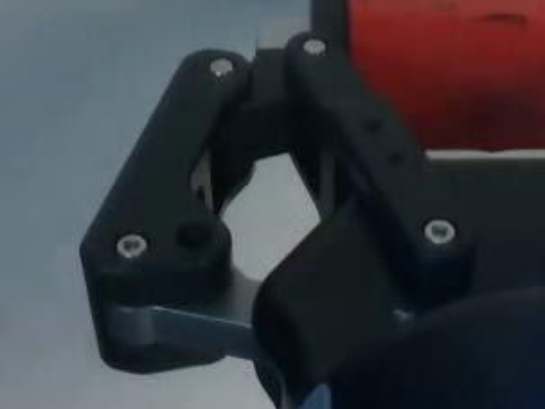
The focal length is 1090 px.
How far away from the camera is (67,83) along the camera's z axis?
0.343 m

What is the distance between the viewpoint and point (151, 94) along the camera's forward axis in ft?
1.132

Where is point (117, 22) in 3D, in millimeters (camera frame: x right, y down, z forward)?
(-46, -54, 327)

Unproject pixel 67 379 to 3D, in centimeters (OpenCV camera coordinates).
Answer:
(-8.1, 6.9, 44.2)

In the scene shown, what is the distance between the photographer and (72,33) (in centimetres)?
33.1

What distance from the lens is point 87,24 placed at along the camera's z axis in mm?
328

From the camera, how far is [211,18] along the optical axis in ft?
1.066

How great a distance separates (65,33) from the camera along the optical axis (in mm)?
331

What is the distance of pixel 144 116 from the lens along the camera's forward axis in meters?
0.351

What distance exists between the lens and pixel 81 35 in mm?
331

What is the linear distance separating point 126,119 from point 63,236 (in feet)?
0.194

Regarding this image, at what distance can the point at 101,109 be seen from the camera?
0.350 m

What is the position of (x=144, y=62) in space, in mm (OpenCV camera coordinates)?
(-39, -44, 337)
